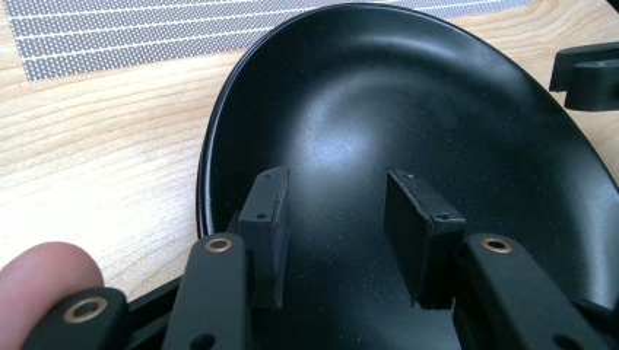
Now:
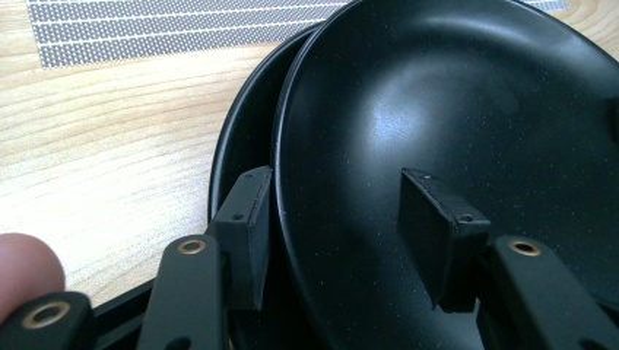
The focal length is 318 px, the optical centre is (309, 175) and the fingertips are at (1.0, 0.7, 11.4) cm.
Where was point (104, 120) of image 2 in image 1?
[92, 129]
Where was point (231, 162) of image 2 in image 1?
[216, 166]
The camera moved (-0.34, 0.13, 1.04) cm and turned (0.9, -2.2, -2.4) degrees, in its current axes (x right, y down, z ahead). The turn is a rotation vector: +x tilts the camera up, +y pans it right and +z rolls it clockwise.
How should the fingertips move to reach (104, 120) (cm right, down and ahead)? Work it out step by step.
In image 1: (92, 129)
Lens distortion: small
With the camera's turn undone = (92, 129) rotated by (-0.9, 2.2, 2.4) degrees = (112, 127)
Disparity in x = 112 - 104 = 8 px, too small to triangulate
Depth by eye ≈ 13.5 cm
Right of the camera = (x - centre x) × depth / focal length = (104 - 309) × 13.5 / 318 = -8.7 cm
Down from the camera = (y - centre y) × depth / focal length = (120 - 175) × 13.5 / 318 = -2.3 cm
Offset = (right, down, depth) - fingertips = (-8.7, -2.3, 13.5) - (1.0, 0.7, 11.4) = (-9.7, -3.0, 2.1) cm
Is that point where the fingertips would close? no
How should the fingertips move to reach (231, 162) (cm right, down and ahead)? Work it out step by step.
In image 1: (216, 166)
Lens distortion: small
With the camera's turn undone = (216, 166) rotated by (-0.9, 2.2, 2.4) degrees = (229, 167)
Disparity in y = 167 - 162 = 5 px, too small to triangulate
Depth by eye ≈ 9.7 cm
Right of the camera = (x - centre x) × depth / focal length = (231 - 309) × 9.7 / 318 = -2.4 cm
Down from the camera = (y - centre y) × depth / focal length = (162 - 175) × 9.7 / 318 = -0.4 cm
Offset = (right, down, depth) - fingertips = (-2.4, -0.4, 9.7) - (1.0, 0.7, 11.4) = (-3.4, -1.1, -1.7) cm
Is that point where the fingertips would close? maybe
